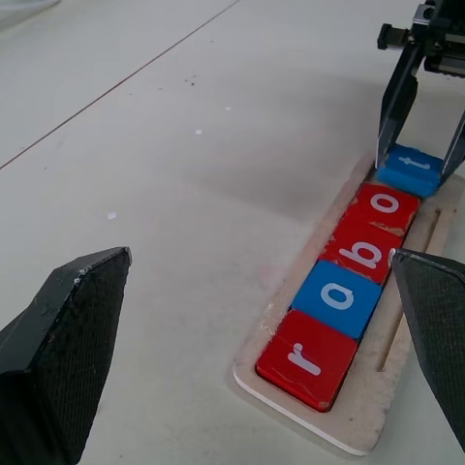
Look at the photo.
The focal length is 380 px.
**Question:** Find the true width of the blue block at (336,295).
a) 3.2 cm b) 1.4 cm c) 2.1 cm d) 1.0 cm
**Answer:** a

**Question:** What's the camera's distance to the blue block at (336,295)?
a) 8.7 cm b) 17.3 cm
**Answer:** b

